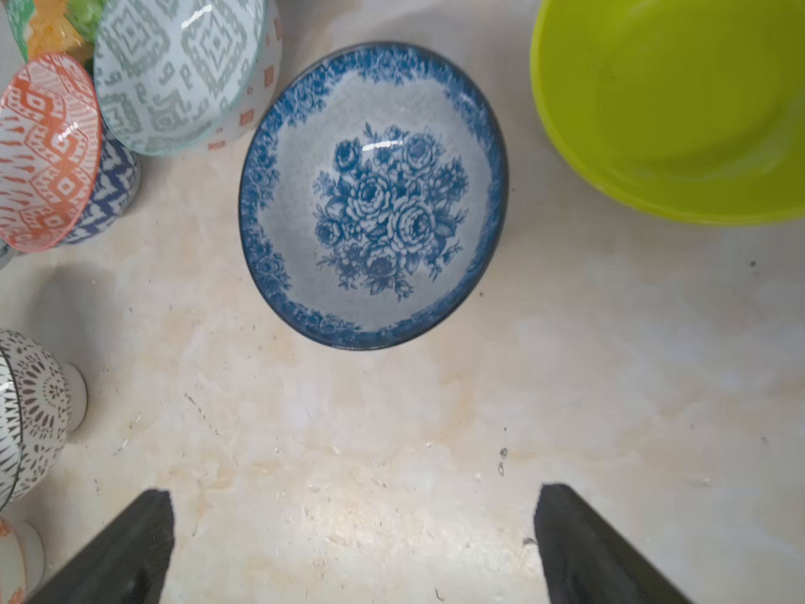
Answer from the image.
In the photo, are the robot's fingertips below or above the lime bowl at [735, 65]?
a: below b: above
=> a
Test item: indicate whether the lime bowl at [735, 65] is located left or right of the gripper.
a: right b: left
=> a
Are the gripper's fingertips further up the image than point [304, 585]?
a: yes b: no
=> a
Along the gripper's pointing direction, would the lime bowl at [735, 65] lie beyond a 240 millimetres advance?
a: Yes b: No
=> b
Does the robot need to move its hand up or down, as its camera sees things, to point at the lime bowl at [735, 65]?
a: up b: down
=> a
